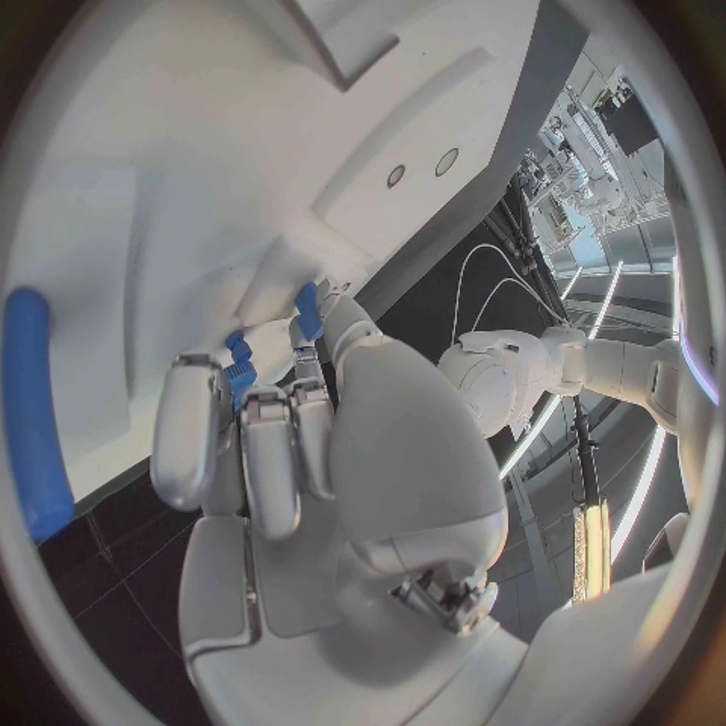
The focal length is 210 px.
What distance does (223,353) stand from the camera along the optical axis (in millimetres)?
128

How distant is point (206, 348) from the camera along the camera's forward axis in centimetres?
10.7

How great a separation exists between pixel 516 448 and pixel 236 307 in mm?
1445

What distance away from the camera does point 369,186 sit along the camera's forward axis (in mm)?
91

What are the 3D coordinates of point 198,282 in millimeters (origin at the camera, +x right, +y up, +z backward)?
(-67, 27, -69)

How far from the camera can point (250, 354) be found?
0.424 ft

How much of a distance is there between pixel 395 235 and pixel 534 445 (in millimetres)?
3782

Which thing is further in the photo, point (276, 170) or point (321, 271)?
point (321, 271)

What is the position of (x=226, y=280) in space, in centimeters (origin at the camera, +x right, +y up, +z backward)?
(-6.2, 3.1, -8.3)

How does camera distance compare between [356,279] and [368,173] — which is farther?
[356,279]

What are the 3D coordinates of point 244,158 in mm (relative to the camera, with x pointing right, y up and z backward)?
(-35, 51, -46)

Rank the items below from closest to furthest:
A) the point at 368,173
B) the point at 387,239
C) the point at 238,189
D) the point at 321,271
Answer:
1. the point at 238,189
2. the point at 368,173
3. the point at 321,271
4. the point at 387,239

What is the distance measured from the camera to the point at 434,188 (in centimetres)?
13.7

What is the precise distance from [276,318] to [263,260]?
49mm

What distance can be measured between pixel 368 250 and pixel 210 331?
0.123m

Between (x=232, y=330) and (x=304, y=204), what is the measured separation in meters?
0.080

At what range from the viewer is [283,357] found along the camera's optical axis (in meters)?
0.258

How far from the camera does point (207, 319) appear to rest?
0.091 metres

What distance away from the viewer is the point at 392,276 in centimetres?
33.3

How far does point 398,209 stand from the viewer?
13.2 cm

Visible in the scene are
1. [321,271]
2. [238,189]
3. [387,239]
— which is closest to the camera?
[238,189]

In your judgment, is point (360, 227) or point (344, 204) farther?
point (360, 227)

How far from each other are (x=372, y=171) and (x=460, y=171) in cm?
11.6
